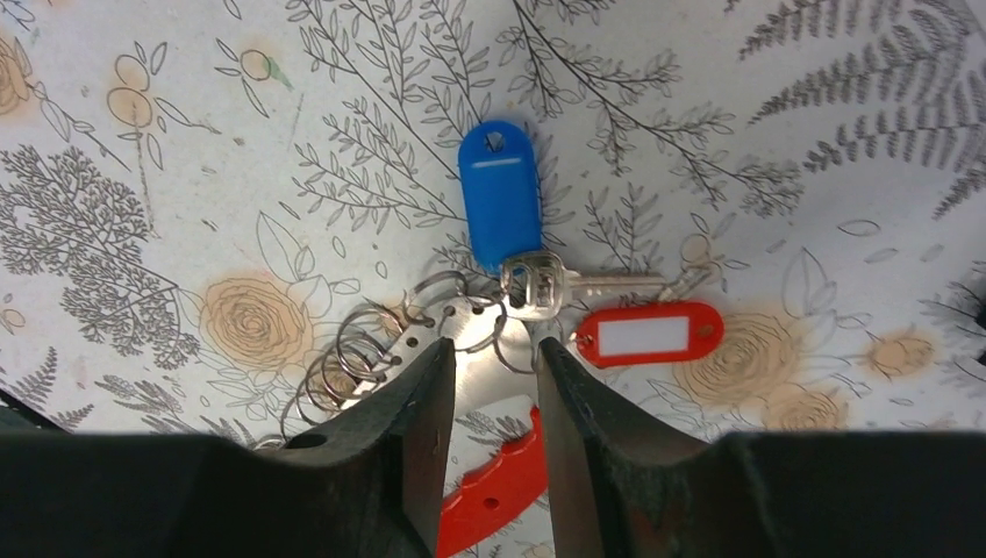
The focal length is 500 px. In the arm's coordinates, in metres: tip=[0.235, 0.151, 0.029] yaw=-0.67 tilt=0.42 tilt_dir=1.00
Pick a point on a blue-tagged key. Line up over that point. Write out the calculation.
Blue-tagged key: pixel (498, 167)
Where the gripper would land: (498, 310)
Gap right in the image ≈ 0.000 m
Gap up in the image ≈ 0.048 m
Image right, in the arm's axes = (cos(yaw), sin(yaw)) = (cos(-0.67), sin(-0.67)) = (0.784, -0.621)
Image up, in the arm's axes = (-sin(yaw), cos(yaw)) = (0.621, 0.784)
Move = gap right × image right + gap up × image up = 0.000 × (0.784, -0.621) + 0.048 × (0.621, 0.784) = (0.030, 0.038) m
Target = tip + move = (0.235, 0.151) + (0.030, 0.038) = (0.265, 0.189) m
Distance to move = √(0.030² + 0.038²) = 0.048 m
Lined up already (within 0.02 m)? 0.048 ≥ 0.02, so no
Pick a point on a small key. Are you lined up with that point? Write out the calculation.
Small key: pixel (549, 284)
Where the gripper would land: (498, 310)
Gap right in the image ≈ 0.016 m
Gap up in the image ≈ 0.010 m
Image right, in the arm's axes = (cos(yaw), sin(yaw)) = (cos(-0.67), sin(-0.67)) = (0.784, -0.621)
Image up, in the arm's axes = (-sin(yaw), cos(yaw)) = (0.621, 0.784)
Move = gap right × image right + gap up × image up = 0.016 × (0.784, -0.621) + 0.010 × (0.621, 0.784) = (0.019, -0.002) m
Target = tip + move = (0.235, 0.151) + (0.019, -0.002) = (0.254, 0.149) m
Distance to move = √(0.019² + (-0.002)²) = 0.019 m
Lined up (within 0.02 m)? 0.019 < 0.02, so yes
